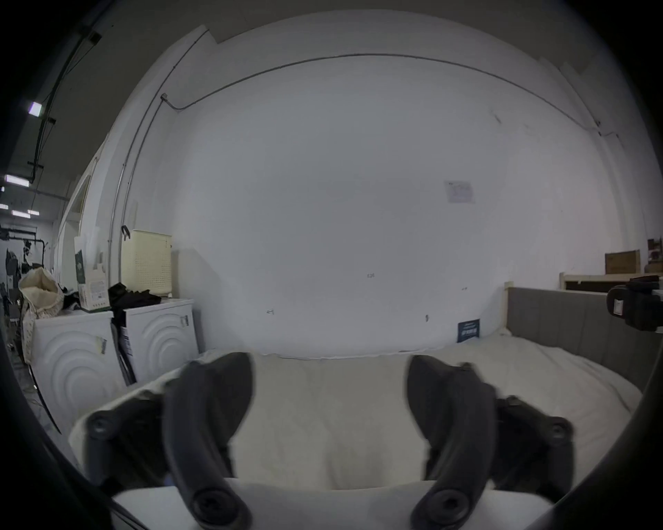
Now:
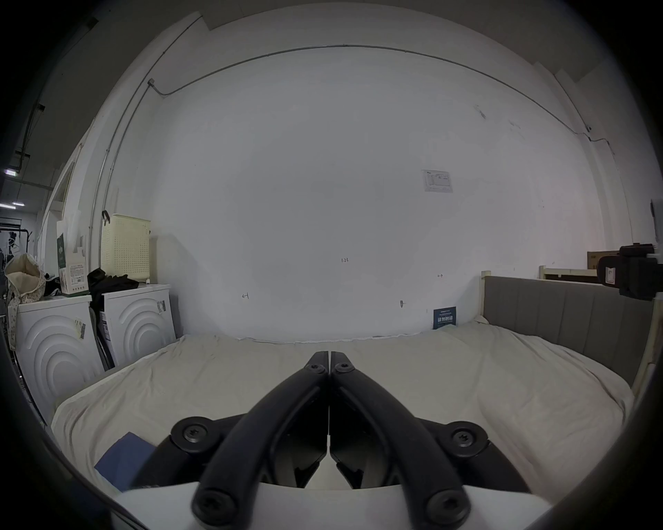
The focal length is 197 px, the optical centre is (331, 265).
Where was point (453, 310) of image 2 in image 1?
[477, 322]
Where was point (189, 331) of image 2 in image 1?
[213, 346]
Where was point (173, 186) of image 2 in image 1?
[193, 200]
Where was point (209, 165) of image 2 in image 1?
[229, 180]
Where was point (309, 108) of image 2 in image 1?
[328, 120]
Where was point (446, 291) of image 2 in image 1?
[470, 304]
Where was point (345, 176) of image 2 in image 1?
[369, 191]
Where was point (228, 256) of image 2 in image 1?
[252, 271]
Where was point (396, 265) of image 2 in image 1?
[422, 280]
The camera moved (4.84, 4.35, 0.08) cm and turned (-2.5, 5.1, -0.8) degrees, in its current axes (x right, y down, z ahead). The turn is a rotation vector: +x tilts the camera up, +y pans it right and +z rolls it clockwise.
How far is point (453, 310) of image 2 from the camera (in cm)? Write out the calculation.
Match in image 1: (477, 322)
Lens distortion: too large to triangulate
Estimated depth ≈ 113.4 cm
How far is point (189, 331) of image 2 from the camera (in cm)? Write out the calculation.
Match in image 1: (213, 346)
Lens distortion: too large to triangulate
Estimated depth ≈ 120.4 cm
